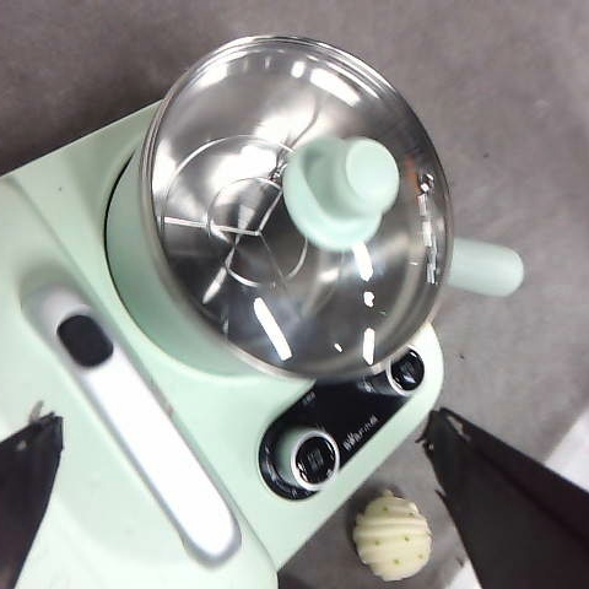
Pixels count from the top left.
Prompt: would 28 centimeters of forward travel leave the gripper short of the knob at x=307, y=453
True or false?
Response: False

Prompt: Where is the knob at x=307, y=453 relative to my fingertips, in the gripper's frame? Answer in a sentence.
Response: The hand-frame displacement from the fingertips to the knob at x=307, y=453 is 3.2 centimeters to the right, 12.1 centimeters down and 15.5 centimeters forward.

